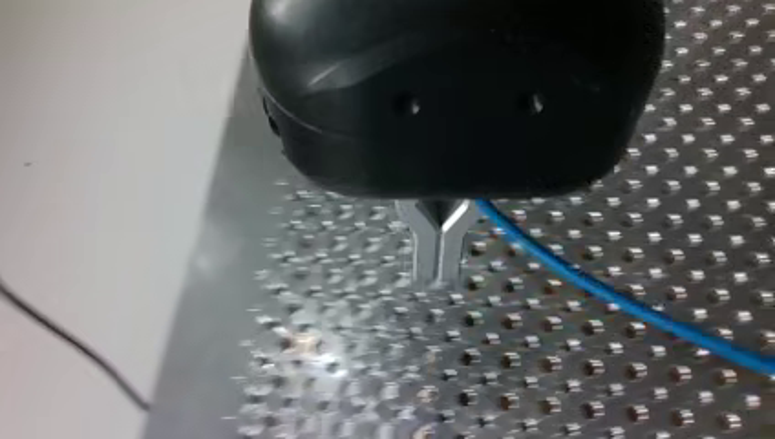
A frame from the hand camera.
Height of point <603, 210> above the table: 0 centimetres.
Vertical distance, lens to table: 29 centimetres.
